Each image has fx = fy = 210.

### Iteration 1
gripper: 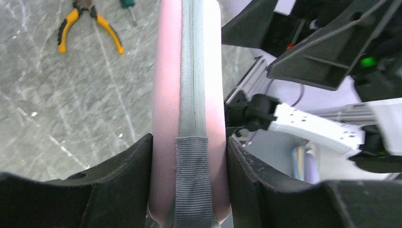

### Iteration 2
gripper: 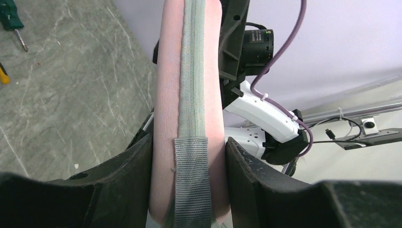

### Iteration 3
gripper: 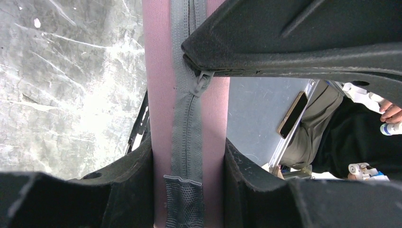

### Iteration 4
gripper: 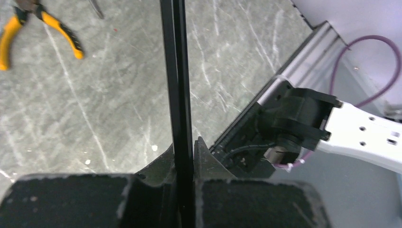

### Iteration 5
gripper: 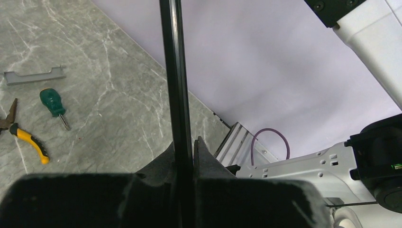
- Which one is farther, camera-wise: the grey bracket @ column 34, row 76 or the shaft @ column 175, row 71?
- The grey bracket
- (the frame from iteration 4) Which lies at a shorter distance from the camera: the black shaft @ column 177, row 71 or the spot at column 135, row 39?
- The black shaft @ column 177, row 71
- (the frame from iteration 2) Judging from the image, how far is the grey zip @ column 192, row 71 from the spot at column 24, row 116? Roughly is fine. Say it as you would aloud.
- Fifteen inches
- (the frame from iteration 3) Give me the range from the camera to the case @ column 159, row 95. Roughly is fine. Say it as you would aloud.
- Four inches
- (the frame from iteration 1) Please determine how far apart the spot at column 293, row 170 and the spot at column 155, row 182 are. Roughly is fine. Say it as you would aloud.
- Thirty-three inches
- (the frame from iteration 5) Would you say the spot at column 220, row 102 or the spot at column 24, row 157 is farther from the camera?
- The spot at column 220, row 102
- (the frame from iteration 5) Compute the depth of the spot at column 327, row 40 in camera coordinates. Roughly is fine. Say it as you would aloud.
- Seventeen inches
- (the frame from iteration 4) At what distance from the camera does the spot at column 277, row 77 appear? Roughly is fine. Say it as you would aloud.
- Seventeen inches
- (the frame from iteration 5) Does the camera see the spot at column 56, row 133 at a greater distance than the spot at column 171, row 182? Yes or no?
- Yes
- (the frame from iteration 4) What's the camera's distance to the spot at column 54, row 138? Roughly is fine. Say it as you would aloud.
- Twelve inches
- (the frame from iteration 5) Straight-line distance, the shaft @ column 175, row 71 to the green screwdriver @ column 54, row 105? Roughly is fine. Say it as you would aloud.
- Seventeen inches
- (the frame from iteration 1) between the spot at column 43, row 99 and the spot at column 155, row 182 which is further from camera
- The spot at column 43, row 99
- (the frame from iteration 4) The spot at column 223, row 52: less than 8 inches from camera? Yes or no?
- No
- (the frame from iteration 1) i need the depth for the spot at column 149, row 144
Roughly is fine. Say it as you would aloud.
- Five inches
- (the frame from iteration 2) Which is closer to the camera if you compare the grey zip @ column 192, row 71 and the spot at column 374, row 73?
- The grey zip @ column 192, row 71
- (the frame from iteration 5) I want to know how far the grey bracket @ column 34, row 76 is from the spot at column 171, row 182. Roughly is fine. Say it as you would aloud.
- Twenty inches
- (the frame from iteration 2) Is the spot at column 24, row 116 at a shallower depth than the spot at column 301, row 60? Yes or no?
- Yes
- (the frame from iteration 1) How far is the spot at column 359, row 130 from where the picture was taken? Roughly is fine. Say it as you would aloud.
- Eighteen inches
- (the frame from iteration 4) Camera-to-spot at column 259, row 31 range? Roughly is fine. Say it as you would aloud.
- Seventeen inches
